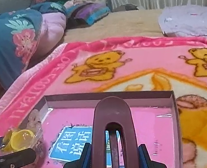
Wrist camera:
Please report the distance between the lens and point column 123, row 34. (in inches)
about 34.1 inches
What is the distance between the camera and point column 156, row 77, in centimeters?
about 43.5 centimeters
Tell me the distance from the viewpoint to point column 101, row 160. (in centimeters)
about 10.5 centimeters
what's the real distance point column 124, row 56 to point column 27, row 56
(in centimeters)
about 36.4 centimeters
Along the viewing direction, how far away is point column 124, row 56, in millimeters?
about 593 millimeters
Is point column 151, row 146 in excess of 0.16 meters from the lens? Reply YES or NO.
YES
